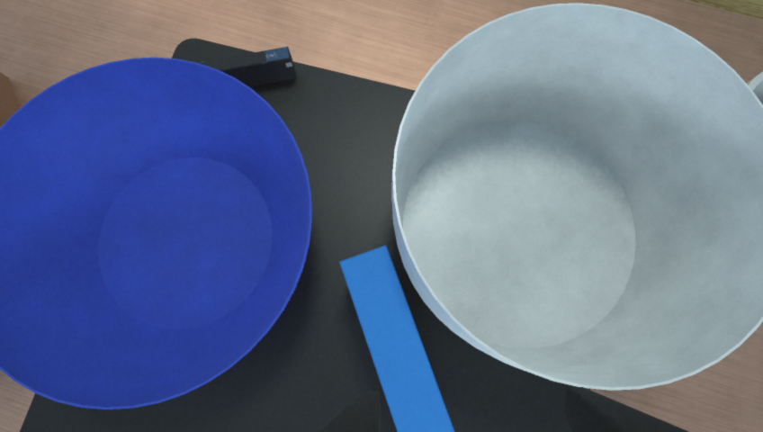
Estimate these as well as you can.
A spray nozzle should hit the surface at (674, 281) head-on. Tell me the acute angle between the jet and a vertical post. 85°
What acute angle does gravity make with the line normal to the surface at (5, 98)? 90°
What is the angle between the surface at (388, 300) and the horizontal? 0°
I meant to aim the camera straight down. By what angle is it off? 13°
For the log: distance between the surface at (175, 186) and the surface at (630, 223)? 37.3 centimeters
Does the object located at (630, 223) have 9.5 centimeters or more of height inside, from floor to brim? yes
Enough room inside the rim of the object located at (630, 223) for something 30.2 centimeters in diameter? no
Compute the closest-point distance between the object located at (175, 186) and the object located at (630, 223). 5.1 centimeters
